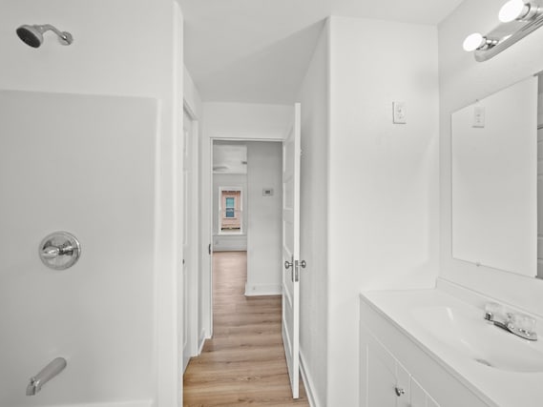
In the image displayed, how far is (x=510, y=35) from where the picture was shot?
38.6 inches

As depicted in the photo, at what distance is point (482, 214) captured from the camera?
118 centimetres

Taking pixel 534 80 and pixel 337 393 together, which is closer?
pixel 534 80

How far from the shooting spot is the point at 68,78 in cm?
116

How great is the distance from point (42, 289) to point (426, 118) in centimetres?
210

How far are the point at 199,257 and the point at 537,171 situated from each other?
230 centimetres

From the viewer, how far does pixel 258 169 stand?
3.81 meters

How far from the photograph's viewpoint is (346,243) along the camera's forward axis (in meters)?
1.35

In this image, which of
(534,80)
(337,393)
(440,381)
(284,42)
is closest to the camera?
(440,381)

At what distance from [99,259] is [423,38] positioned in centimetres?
205

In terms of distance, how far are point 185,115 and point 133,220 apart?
3.98 feet

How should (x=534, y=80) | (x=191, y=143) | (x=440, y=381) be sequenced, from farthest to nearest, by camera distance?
(x=191, y=143) → (x=534, y=80) → (x=440, y=381)

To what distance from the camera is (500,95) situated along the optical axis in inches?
42.6

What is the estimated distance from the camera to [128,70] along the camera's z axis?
1.19 m

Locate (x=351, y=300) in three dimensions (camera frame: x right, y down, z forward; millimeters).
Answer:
(432, 526, 1350)

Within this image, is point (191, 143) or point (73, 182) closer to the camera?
point (73, 182)

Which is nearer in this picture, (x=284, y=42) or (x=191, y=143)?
(x=284, y=42)

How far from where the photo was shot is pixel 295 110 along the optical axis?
164 cm

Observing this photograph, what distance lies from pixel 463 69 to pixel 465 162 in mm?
470

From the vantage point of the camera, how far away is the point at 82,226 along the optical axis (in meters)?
1.14

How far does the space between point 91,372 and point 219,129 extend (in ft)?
6.93

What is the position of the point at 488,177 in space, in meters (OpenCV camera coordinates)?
(0.99, -0.12, 1.15)

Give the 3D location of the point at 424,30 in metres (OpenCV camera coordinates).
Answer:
(0.86, -0.98, 1.41)
